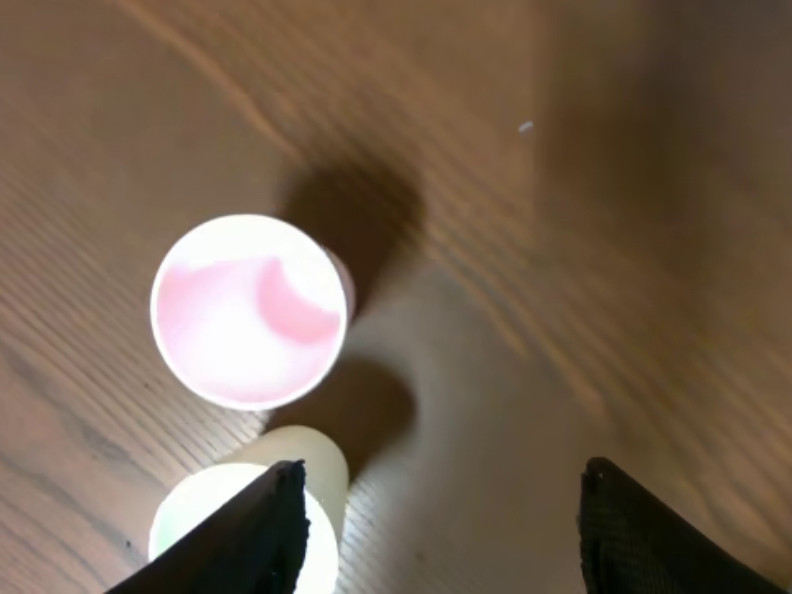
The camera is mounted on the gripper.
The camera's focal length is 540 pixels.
gripper lateral delta to the cream cup located at x=187, y=509: left 0.10 m
the cream cup located at x=187, y=509 offset from the jaw tips along pointing direction: 0.09 m
remaining stroke from fingertips to the pink cup located at x=251, y=311: 0.19 m
end effector lateral offset to the pink cup located at x=251, y=311: left 0.10 m
the cream cup located at x=187, y=509 vertical displacement from fingertip boresight, wrist camera: down 0.11 m
